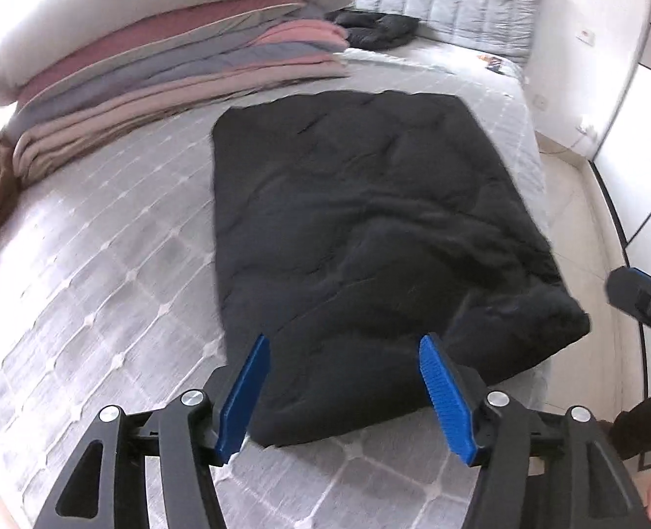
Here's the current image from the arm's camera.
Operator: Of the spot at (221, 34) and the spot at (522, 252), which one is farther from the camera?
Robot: the spot at (221, 34)
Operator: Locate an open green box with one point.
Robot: I can't tell, because I don't see any open green box.
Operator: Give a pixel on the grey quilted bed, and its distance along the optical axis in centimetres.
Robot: (99, 295), 23.6 cm
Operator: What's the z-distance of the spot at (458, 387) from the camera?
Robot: about 7.3 cm
